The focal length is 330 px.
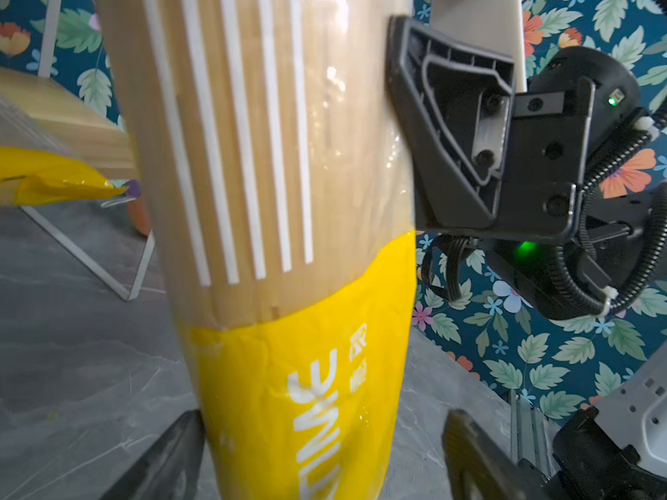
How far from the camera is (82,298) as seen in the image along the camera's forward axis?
13.85 inches

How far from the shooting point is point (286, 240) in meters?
0.065

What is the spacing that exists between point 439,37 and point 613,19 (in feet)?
2.419

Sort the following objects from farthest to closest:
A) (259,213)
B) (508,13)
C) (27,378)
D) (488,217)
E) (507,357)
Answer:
(507,357), (27,378), (508,13), (488,217), (259,213)

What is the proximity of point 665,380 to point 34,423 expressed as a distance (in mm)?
554

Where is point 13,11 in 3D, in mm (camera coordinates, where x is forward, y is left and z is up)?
(376, 382, 268)

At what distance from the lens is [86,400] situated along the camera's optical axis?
27.2 cm

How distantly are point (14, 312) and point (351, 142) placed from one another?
386 millimetres

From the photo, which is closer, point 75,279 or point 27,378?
point 27,378

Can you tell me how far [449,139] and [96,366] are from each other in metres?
0.348

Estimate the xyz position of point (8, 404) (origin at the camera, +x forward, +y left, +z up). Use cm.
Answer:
(24.2, 24.4, -10.8)

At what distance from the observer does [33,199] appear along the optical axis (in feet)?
0.584

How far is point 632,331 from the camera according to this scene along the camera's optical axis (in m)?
0.603

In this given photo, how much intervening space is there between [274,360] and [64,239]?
0.467 meters

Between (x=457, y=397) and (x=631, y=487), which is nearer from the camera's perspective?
(x=631, y=487)

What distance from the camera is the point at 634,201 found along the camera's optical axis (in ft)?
0.870

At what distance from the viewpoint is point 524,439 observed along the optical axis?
1.861 ft

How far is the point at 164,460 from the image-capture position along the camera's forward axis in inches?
2.90

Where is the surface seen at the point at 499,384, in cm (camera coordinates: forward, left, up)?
(72.0, -35.6, -27.1)

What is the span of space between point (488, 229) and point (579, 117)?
5.6 centimetres

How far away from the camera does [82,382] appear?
0.282 metres

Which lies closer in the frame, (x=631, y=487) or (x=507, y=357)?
(x=631, y=487)

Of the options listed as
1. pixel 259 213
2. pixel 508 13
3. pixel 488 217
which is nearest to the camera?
pixel 259 213
